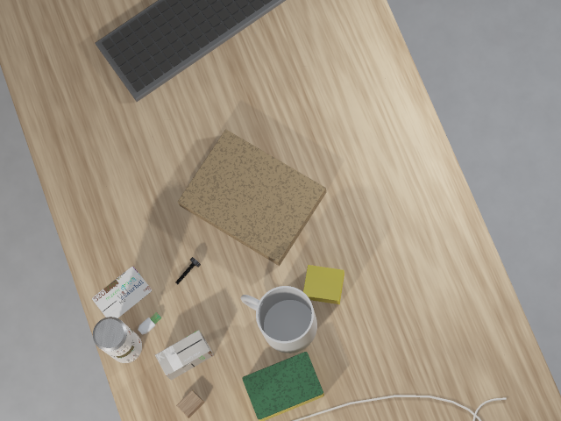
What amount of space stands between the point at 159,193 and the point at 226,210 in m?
0.12

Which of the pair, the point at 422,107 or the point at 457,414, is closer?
the point at 457,414

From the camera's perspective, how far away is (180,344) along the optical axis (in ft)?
6.68

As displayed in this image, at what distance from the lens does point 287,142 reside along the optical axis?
2161mm

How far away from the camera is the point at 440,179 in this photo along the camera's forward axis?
83.59 inches

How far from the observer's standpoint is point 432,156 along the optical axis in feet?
7.00

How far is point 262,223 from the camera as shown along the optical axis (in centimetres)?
209.9

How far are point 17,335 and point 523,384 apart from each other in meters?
1.22

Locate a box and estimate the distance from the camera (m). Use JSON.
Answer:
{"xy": [184, 355], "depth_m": 2.030}

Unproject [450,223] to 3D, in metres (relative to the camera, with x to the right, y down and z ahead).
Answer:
(0.277, 0.021, 2.103)

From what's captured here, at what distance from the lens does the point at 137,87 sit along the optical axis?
2.19 m

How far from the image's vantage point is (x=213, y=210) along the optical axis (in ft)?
6.93

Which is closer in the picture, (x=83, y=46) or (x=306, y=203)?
(x=306, y=203)

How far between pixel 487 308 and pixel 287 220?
13.75 inches

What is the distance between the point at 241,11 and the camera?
2.21 m

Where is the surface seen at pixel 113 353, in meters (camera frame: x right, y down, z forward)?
(-0.255, 0.218, 1.979)

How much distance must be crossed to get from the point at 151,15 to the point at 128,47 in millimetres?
69

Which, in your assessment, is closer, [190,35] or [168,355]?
[168,355]

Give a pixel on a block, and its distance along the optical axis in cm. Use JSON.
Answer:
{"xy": [323, 284], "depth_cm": 206.3}
